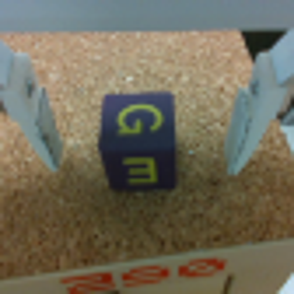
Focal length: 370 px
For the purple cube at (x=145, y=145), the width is 0.033 meters.
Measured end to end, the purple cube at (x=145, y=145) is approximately 0.046 meters.
